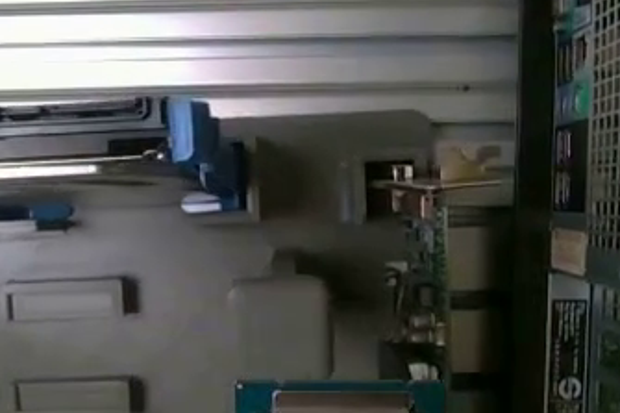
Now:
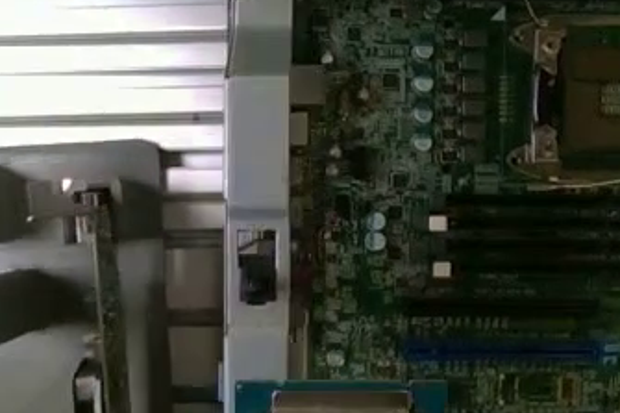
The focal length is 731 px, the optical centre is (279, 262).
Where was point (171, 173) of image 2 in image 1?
[438, 145]
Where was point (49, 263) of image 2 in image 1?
[315, 243]
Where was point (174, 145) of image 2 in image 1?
[440, 116]
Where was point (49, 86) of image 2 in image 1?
[313, 52]
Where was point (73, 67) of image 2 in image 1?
[340, 32]
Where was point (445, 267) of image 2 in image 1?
out of view
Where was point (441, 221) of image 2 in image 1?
out of view
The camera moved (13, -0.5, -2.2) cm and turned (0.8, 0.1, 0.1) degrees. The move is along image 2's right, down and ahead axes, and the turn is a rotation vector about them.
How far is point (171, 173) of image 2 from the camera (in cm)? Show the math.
In image 1: (438, 145)
Lens distortion: small
With the camera's turn undone = (438, 145) rotated by (-0.8, -0.1, -0.1) degrees = (436, 155)
Disparity in x = 436 - 171 = 265 px
Pixels from centre = 436 - 279 = 157 px
Depth = (focal length * move right - pixels from centre * move ahead) / disparity = (731 * 13 - 157 * (-2.2)) / 265 = (9503 - (-345.4)) / 265 = 9848.4 / 265 = 37.2 cm
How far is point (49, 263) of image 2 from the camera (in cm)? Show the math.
In image 1: (315, 243)
Lens distortion: small
With the camera's turn undone = (315, 243) rotated by (-0.8, -0.1, -0.1) degrees = (314, 253)
Disparity in x = 314 - 49 = 265 px
Pixels from centre = 314 - 279 = 35 px
Depth = (focal length * move right - pixels from centre * move ahead) / disparity = (731 * 13 - 35 * (-2.2)) / 265 = (9503 - (-77)) / 265 = 9580 / 265 = 36.2 cm
